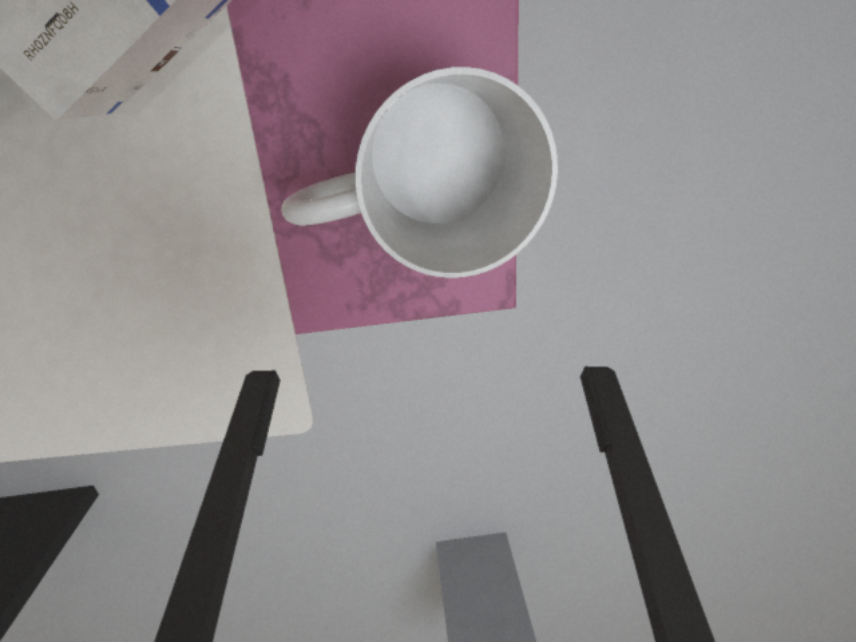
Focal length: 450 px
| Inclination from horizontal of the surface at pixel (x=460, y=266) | 87 degrees |
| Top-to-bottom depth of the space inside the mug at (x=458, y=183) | 6.3 cm |
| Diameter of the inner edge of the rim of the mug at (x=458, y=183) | 7.3 cm |
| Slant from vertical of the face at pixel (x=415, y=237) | 3 degrees |
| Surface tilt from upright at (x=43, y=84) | 90 degrees |
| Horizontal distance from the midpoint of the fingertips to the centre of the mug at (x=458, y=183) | 4.2 cm |
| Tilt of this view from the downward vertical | 29 degrees |
